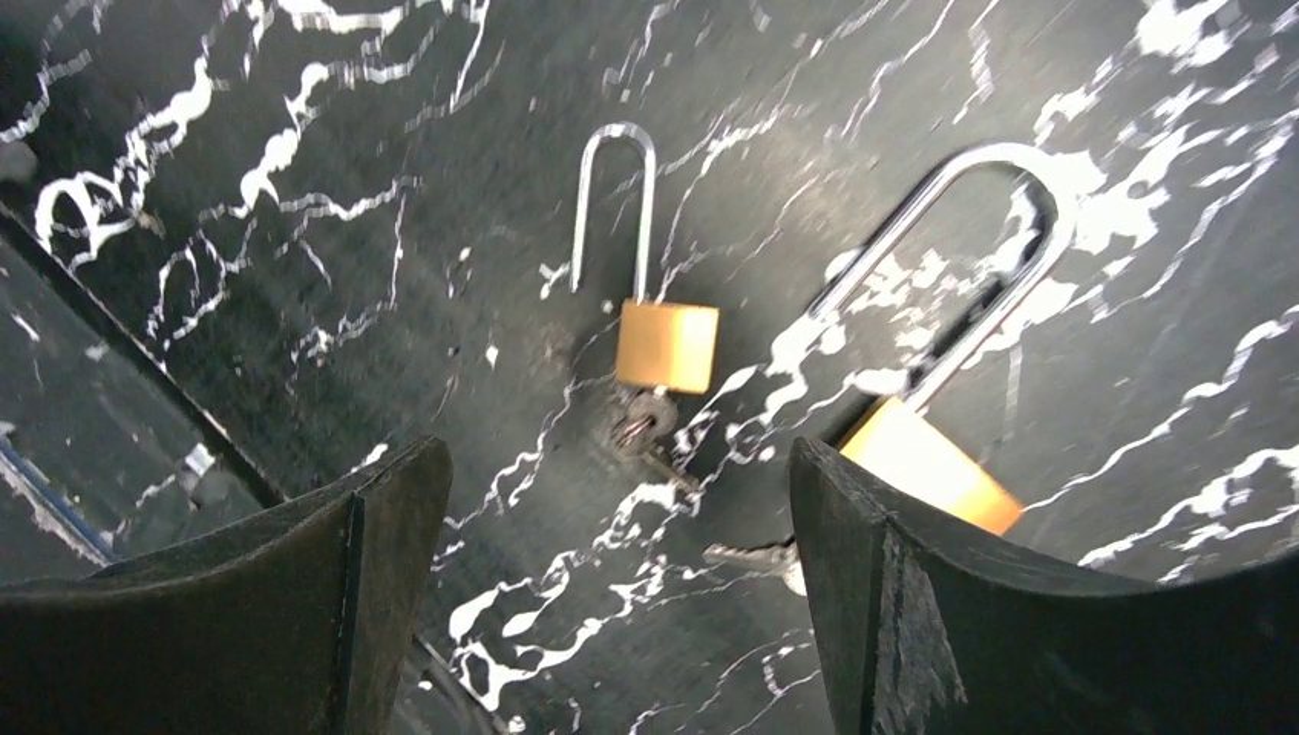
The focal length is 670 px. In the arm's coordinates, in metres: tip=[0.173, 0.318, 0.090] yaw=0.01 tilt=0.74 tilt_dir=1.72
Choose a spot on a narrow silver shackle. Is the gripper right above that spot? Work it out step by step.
Narrow silver shackle: at (645, 230)
Going straight down, the gripper lands at: (651, 395)
Offset right in the image ≈ -0.001 m
Offset up in the image ≈ 0.054 m
Image right, in the arm's axes = (cos(yaw), sin(yaw)) = (cos(0.01), sin(0.01)) = (1.000, 0.010)
Image up, in the arm's axes = (-sin(yaw), cos(yaw)) = (-0.010, 1.000)
Move = offset right × image right + offset up × image up = -0.001 × (1.000, 0.010) + 0.054 × (-0.010, 1.000) = (-0.002, 0.054) m
New position = tip + move = (0.173, 0.318) + (-0.002, 0.054) = (0.171, 0.372) m
Distance to move = √((-0.002)² + 0.054²) = 0.054 m
Lined up (within 0.02 m)? 0.054 ≥ 0.02, so no
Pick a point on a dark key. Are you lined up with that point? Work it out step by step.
Dark key: at (641, 426)
Going straight down, the gripper lands at: (651, 395)
Offset right in the image ≈ -0.004 m
Offset up in the image ≈ -0.011 m
Image right, in the arm's axes = (cos(yaw), sin(yaw)) = (cos(0.01), sin(0.01)) = (1.000, 0.010)
Image up, in the arm's axes = (-sin(yaw), cos(yaw)) = (-0.010, 1.000)
Move = offset right × image right + offset up × image up = -0.004 × (1.000, 0.010) + (-0.011) × (-0.010, 1.000) = (-0.004, -0.011) m
New position = tip + move = (0.173, 0.318) + (-0.004, -0.011) = (0.169, 0.307) m
Distance to move = √((-0.004)² + (-0.011)²) = 0.012 m
Lined up (within 0.02 m)? 0.012 < 0.02, so yes
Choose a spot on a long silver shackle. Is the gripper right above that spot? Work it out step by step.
Long silver shackle: at (1054, 242)
Going straight down, the gripper lands at: (651, 395)
Offset right in the image ≈ 0.124 m
Offset up in the image ≈ 0.050 m
Image right, in the arm's axes = (cos(yaw), sin(yaw)) = (cos(0.01), sin(0.01)) = (1.000, 0.010)
Image up, in the arm's axes = (-sin(yaw), cos(yaw)) = (-0.010, 1.000)
Move = offset right × image right + offset up × image up = 0.124 × (1.000, 0.010) + 0.050 × (-0.010, 1.000) = (0.123, 0.051) m
New position = tip + move = (0.173, 0.318) + (0.123, 0.051) = (0.296, 0.369) m
Distance to move = √(0.123² + 0.051²) = 0.133 m
Lined up (within 0.02 m)? 0.133 ≥ 0.02, so no
